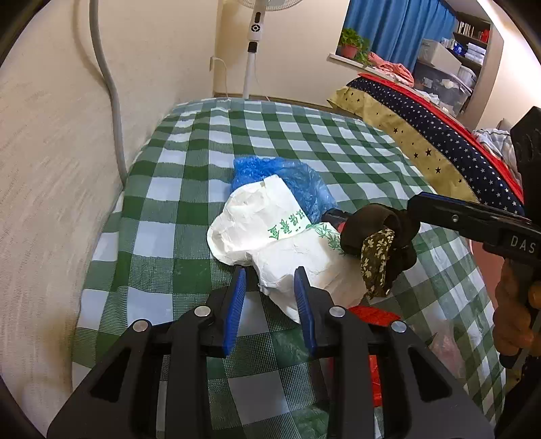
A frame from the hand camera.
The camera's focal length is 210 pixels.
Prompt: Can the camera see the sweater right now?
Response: No

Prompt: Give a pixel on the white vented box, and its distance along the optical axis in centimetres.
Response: I can't tell, because I don't see any white vented box.

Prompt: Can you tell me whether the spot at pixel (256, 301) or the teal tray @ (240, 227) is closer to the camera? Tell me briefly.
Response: I can't spot any teal tray.

